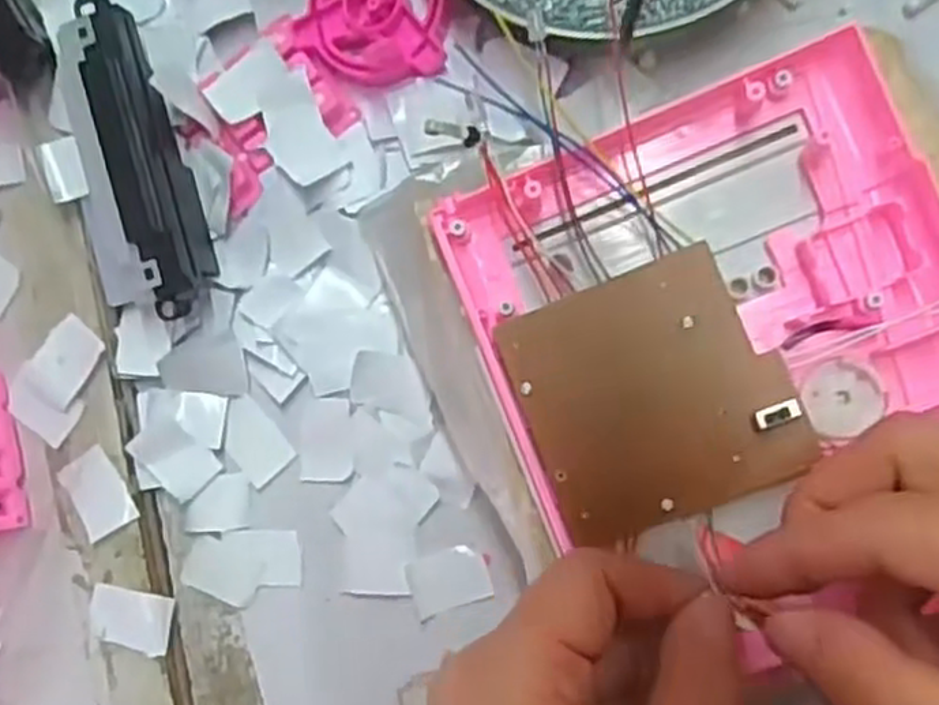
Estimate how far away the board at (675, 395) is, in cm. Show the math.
Opposite edges: (537, 459), (784, 362)
Physical size ≈ 7.9 cm
Size in pixels = sqrt((784 - 537)^2 + (459 - 362)^2) = 265 px
Focal length ≈ 930 px
Depth = focal length * physical size / size in pixels = 930 * 7.9 / 265 = 27.7 cm
